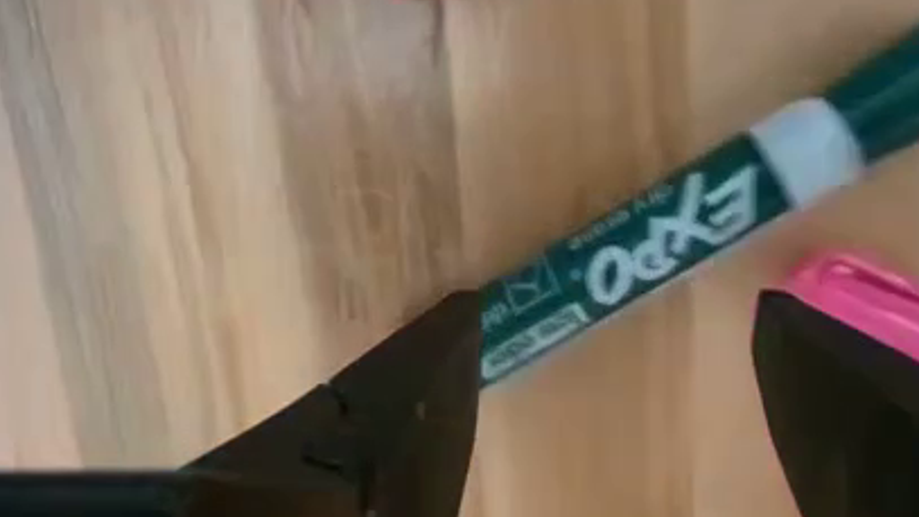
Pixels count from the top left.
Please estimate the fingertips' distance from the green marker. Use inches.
My estimate: 1.1 inches.
